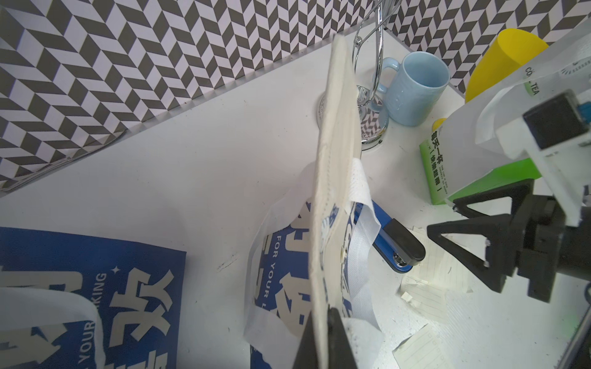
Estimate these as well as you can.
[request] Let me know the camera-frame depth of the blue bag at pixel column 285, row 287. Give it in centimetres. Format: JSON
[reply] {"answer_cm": 14.0}
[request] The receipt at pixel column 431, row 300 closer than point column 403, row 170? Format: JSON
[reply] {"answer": true}
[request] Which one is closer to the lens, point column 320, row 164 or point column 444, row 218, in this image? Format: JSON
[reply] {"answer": "point column 320, row 164"}
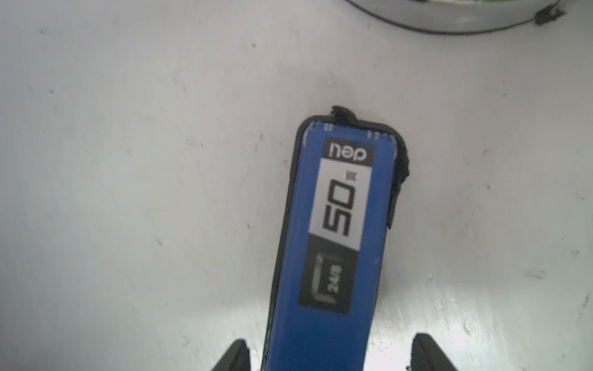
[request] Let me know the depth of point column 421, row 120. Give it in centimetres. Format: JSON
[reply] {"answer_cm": 11.7}
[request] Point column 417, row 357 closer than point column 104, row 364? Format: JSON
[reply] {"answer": true}
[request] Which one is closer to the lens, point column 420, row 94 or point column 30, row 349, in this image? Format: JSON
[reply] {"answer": "point column 420, row 94"}
